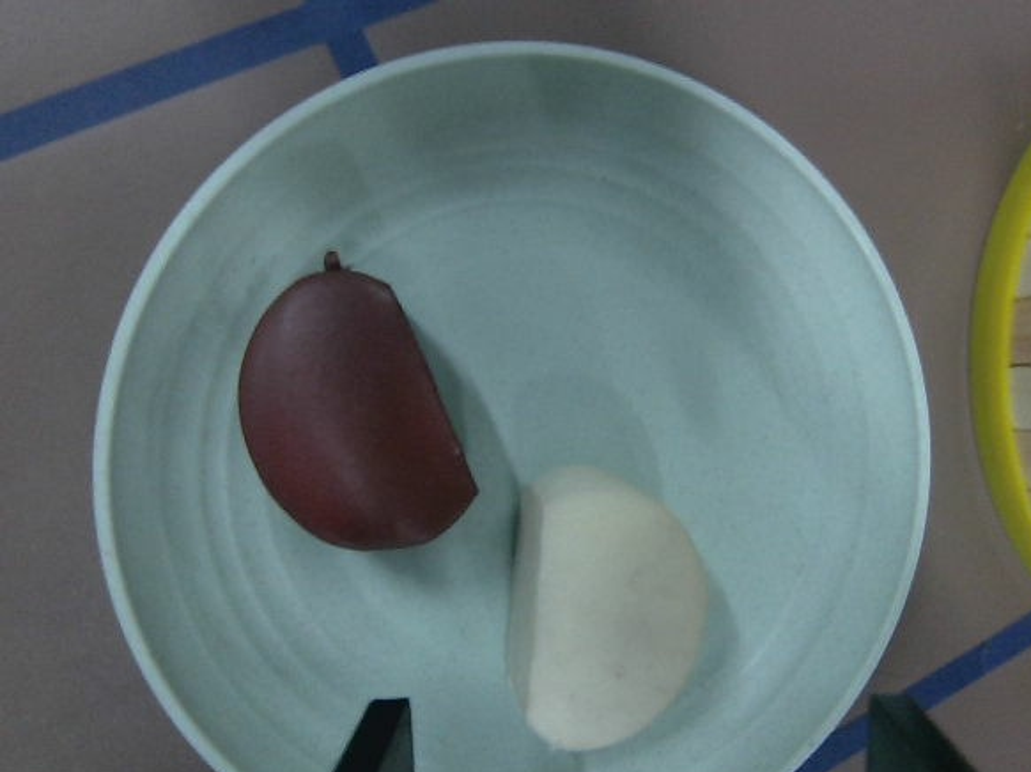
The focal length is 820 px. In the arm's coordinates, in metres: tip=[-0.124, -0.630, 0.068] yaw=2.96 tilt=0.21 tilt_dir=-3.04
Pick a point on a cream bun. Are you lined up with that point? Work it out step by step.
Cream bun: at (604, 611)
Spot straight below the gripper: (605, 679)
Gap right in the picture ≈ -0.001 m
Gap up in the picture ≈ 0.015 m
Picture right, in the arm's axes = (cos(yaw), sin(yaw)) = (cos(2.96), sin(2.96)) = (-0.984, 0.181)
Picture up, in the arm's axes = (-sin(yaw), cos(yaw)) = (-0.181, -0.984)
Move = gap right × picture right + gap up × picture up = -0.001 × (-0.984, 0.181) + 0.015 × (-0.181, -0.984) = (-0.002, -0.015) m
New position = tip + move = (-0.124, -0.630) + (-0.002, -0.015) = (-0.126, -0.645) m
Length of the move = √((-0.002)² + (-0.015)²) = 0.015 m
Lined up (within 0.02 m)? 0.015 < 0.02, so yes
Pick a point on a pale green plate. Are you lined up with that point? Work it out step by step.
Pale green plate: at (709, 268)
Spot straight below the gripper: (605, 679)
Gap right in the picture ≈ 0.037 m
Gap up in the picture ≈ 0.096 m
Picture right, in the arm's axes = (cos(yaw), sin(yaw)) = (cos(2.96), sin(2.96)) = (-0.984, 0.181)
Picture up, in the arm's axes = (-sin(yaw), cos(yaw)) = (-0.181, -0.984)
Move = gap right × picture right + gap up × picture up = 0.037 × (-0.984, 0.181) + 0.096 × (-0.181, -0.984) = (-0.054, -0.088) m
New position = tip + move = (-0.124, -0.630) + (-0.054, -0.088) = (-0.178, -0.718) m
Length of the move = √((-0.054)² + (-0.088)²) = 0.103 m
Lined up (within 0.02 m)? 0.103 ≥ 0.02, so no
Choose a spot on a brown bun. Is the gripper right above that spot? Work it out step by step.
Brown bun: at (346, 425)
Spot straight below the gripper: (605, 679)
Gap right in the picture ≈ -0.055 m
Gap up in the picture ≈ 0.058 m
Picture right, in the arm's axes = (cos(yaw), sin(yaw)) = (cos(2.96), sin(2.96)) = (-0.984, 0.181)
Picture up, in the arm's axes = (-sin(yaw), cos(yaw)) = (-0.181, -0.984)
Move = gap right × picture right + gap up × picture up = -0.055 × (-0.984, 0.181) + 0.058 × (-0.181, -0.984) = (0.044, -0.067) m
New position = tip + move = (-0.124, -0.630) + (0.044, -0.067) = (-0.080, -0.697) m
Length of the move = √(0.044² + (-0.067)²) = 0.080 m
Lined up (within 0.02 m)? 0.080 ≥ 0.02, so no
